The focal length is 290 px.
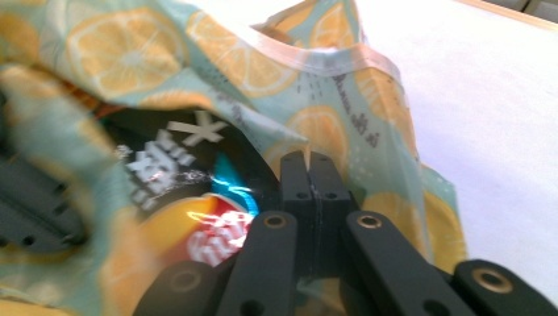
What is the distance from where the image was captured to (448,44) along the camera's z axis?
0.856 feet

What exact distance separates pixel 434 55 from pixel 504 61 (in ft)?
0.18

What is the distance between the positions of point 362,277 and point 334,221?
0.02 metres

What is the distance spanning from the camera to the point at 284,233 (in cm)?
6.5

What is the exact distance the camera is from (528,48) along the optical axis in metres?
0.25

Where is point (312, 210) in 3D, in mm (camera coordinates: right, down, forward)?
(9, 14, 78)

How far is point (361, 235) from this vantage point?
6.4 centimetres

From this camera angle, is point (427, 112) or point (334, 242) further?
point (427, 112)

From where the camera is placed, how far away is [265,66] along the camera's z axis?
0.14 meters

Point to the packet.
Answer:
[190,198]

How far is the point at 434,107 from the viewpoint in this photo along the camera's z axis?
21.9cm

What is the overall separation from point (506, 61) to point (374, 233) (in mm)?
267

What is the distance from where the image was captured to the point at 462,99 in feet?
0.72

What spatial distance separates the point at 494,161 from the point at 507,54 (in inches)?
4.79

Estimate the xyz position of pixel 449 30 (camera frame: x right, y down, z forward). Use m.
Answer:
(0.164, -0.121, 0.272)

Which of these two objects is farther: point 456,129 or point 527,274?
point 456,129

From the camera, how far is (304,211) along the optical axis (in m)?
0.08

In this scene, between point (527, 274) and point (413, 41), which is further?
point (413, 41)
